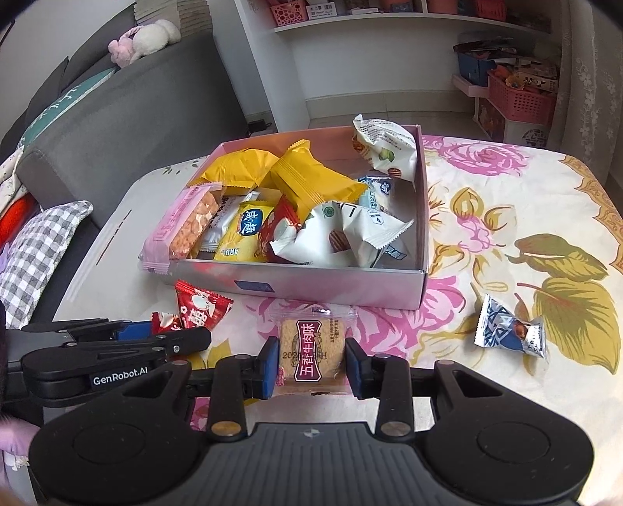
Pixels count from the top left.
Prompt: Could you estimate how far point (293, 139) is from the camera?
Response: 318mm

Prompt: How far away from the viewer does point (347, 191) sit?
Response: 235mm

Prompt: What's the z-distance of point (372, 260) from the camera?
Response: 177mm

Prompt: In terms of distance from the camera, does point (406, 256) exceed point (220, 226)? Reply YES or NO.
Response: NO

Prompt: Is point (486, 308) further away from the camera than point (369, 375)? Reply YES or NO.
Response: YES

